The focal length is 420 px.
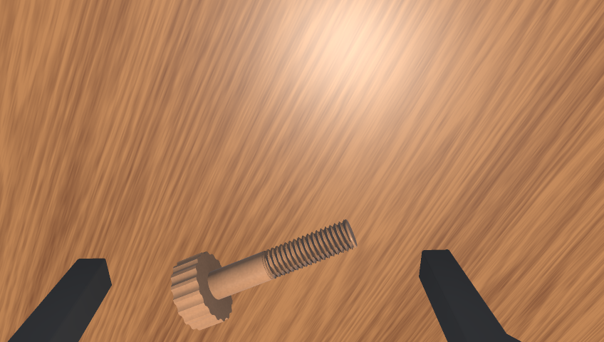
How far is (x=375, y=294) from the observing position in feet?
0.524

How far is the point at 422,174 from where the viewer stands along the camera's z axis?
5.49 inches

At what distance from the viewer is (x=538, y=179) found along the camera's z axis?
0.141 meters

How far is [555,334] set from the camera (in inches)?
6.67

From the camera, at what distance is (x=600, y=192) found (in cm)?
14.3

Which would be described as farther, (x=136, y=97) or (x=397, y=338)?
(x=397, y=338)

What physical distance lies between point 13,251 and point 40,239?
0.039ft

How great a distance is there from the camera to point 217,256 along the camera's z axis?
0.498ft

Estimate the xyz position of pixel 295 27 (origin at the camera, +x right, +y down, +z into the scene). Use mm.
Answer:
(-2, -41, 120)

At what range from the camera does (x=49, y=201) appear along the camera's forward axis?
0.142 meters

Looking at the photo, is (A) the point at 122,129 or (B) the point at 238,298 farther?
(B) the point at 238,298

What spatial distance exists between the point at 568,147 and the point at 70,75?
0.515ft

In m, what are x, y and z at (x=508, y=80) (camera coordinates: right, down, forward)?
(0.062, -0.027, 0.127)

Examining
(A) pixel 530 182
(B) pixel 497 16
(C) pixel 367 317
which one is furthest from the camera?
(C) pixel 367 317

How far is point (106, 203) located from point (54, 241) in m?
0.026

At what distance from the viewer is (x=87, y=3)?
4.59 inches

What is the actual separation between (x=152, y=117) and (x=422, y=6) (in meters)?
0.086
